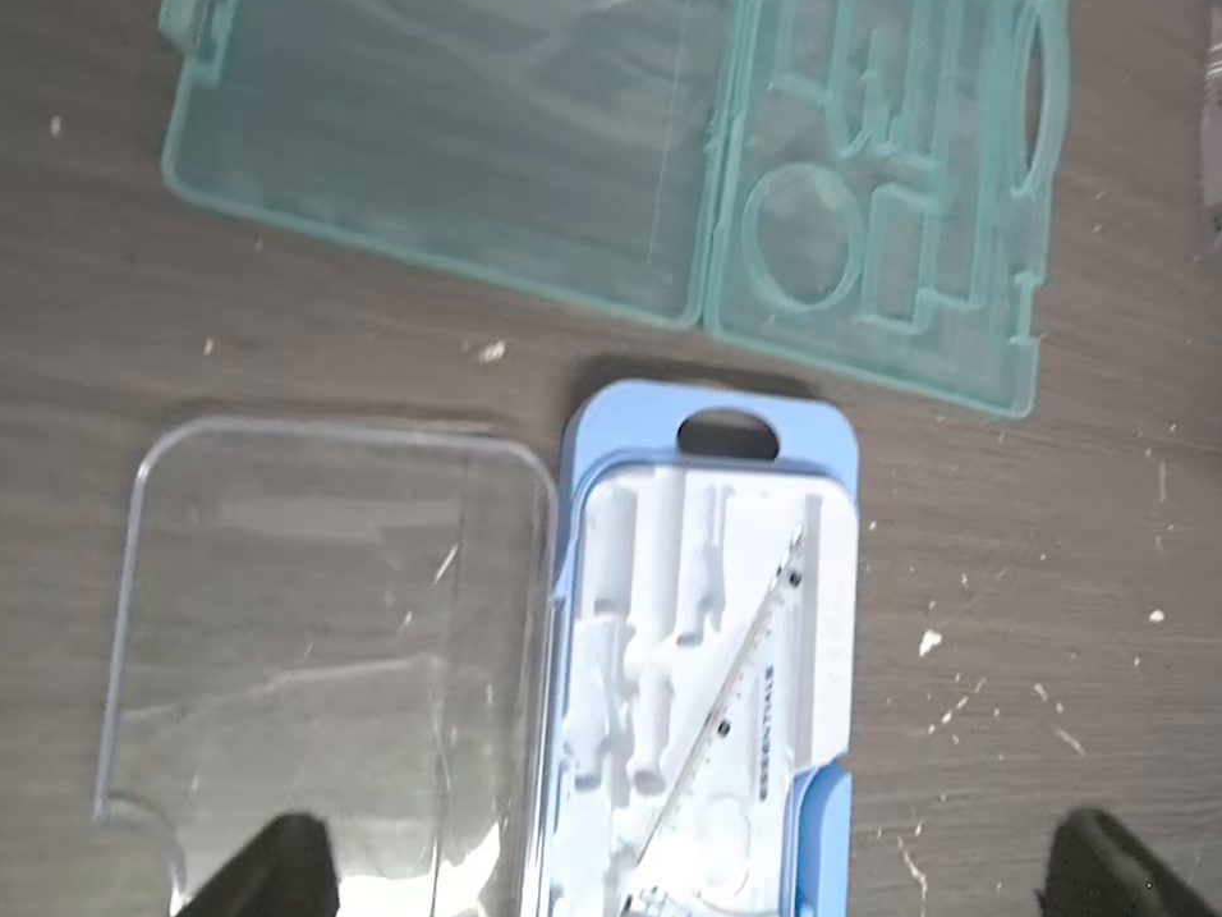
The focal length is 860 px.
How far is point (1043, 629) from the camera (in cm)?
35.0
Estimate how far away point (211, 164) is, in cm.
21.2
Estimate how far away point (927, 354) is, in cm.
32.4
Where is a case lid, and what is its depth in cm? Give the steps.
Location: (332, 606)
Opposite edges: (98, 778), (530, 808)
Size in pixels = √((530 - 98)² + (808 - 778)²) = 433 px
Real size ≈ 10.8 cm
Distance from the camera = focal length × real size / size in pixels = 860 × 10.8 / 433 = 21.5 cm
